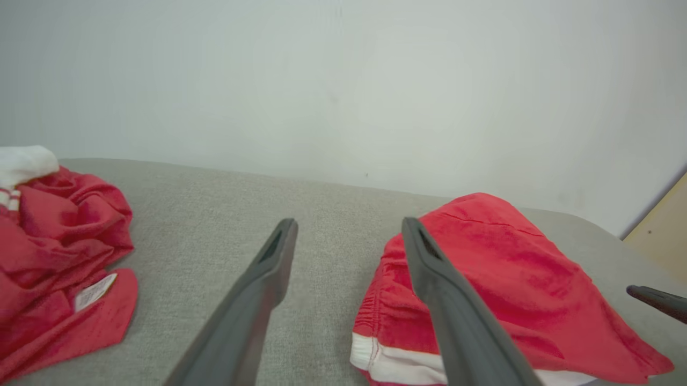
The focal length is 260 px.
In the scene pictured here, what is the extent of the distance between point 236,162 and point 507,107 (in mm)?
668

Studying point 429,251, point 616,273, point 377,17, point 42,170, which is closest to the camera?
point 429,251

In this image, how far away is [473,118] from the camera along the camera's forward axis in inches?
25.71

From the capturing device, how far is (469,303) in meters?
0.064

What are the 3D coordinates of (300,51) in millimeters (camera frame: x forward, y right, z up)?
(508, -77, 259)

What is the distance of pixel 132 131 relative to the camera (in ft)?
1.705

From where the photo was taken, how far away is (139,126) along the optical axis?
0.518 metres

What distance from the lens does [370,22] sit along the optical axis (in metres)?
0.505

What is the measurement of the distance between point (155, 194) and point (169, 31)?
346 millimetres

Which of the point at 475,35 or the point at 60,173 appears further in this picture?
the point at 475,35

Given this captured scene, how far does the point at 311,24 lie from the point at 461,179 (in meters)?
0.554

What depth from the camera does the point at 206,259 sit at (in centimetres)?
21.0

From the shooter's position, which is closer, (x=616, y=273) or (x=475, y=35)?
(x=616, y=273)

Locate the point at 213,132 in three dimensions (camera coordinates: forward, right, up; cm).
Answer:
(55.0, -26.3, 11.3)

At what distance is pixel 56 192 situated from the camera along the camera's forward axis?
0.170m

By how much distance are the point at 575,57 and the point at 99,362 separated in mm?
945

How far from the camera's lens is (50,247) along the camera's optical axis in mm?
131

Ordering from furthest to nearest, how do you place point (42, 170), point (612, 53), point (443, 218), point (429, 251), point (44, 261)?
1. point (612, 53)
2. point (443, 218)
3. point (42, 170)
4. point (44, 261)
5. point (429, 251)

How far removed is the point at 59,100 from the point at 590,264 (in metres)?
0.907

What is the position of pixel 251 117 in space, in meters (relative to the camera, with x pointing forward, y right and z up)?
(0.551, -0.185, 0.143)

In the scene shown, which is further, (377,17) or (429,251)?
(377,17)

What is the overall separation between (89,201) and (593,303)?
429 mm

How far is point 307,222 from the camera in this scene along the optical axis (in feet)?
0.922
